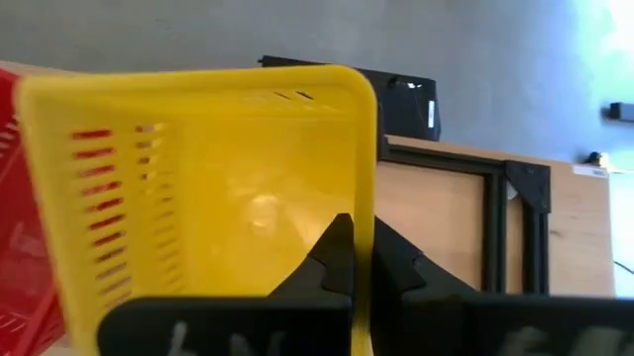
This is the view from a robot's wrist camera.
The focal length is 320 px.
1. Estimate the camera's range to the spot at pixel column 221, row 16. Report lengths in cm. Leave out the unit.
113.0
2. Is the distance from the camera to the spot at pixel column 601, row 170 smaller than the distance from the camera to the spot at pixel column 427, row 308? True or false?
False.
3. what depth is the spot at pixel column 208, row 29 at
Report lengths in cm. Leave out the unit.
111.9
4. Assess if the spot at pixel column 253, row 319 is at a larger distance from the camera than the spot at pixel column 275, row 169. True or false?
False.
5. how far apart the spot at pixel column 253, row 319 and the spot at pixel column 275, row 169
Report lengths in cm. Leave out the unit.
14.5
